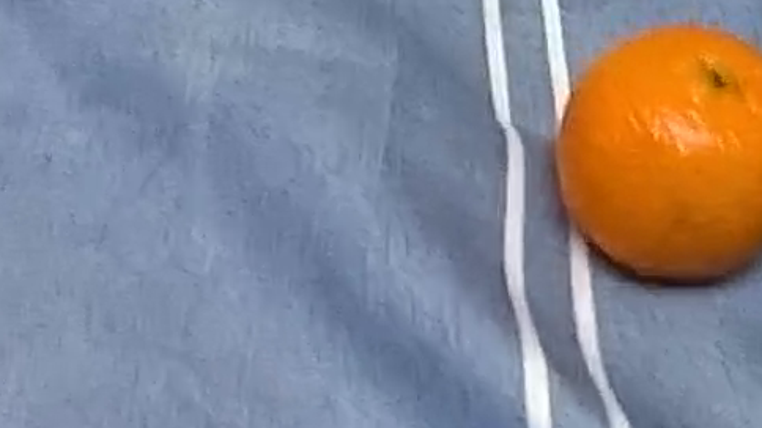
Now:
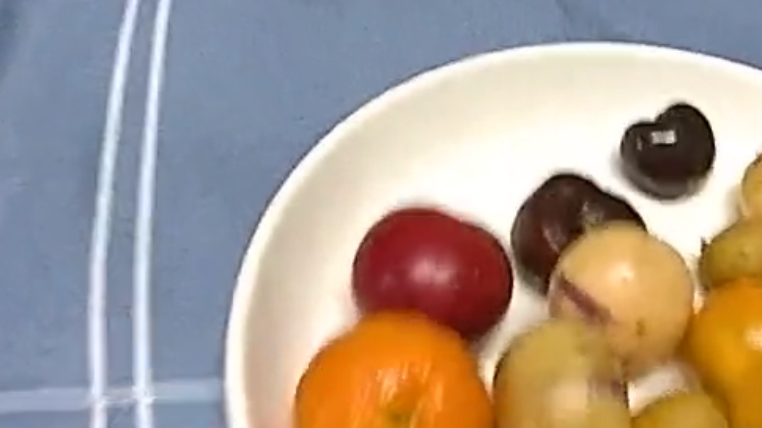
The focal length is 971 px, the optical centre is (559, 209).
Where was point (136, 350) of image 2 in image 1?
out of view
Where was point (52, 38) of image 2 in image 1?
out of view
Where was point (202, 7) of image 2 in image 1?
out of view
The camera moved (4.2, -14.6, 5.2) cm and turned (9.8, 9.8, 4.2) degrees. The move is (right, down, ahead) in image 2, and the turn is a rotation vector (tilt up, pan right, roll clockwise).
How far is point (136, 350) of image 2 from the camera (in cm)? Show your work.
In image 1: out of view, so can't triangulate
Estimated depth: about 25.0 cm
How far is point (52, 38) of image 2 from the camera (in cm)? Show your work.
In image 1: out of view, so can't triangulate
Estimated depth: about 32.5 cm
